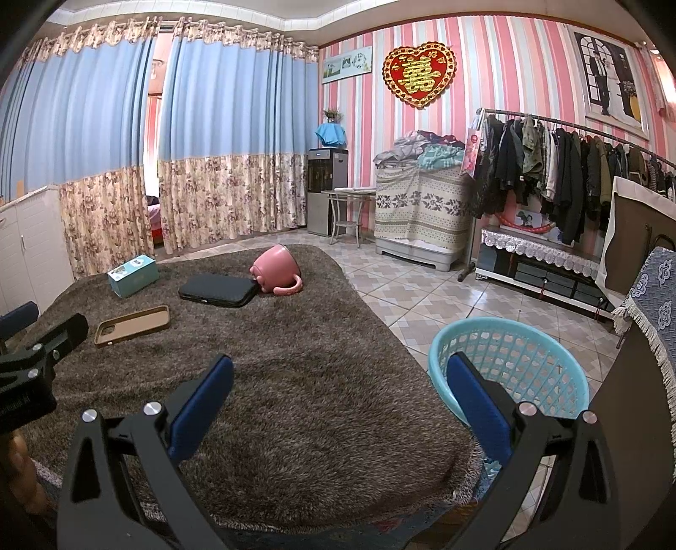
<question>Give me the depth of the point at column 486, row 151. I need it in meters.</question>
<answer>1.443</answer>
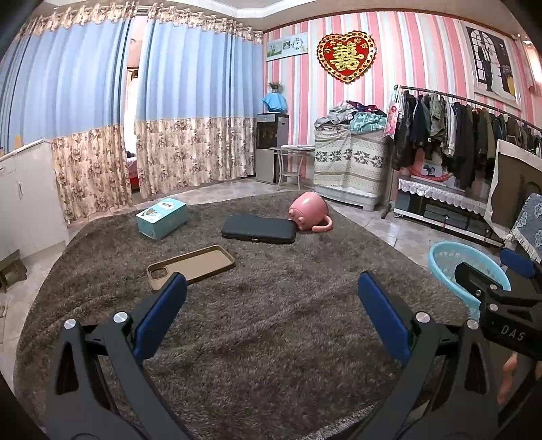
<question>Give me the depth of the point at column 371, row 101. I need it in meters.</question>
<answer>2.023</answer>
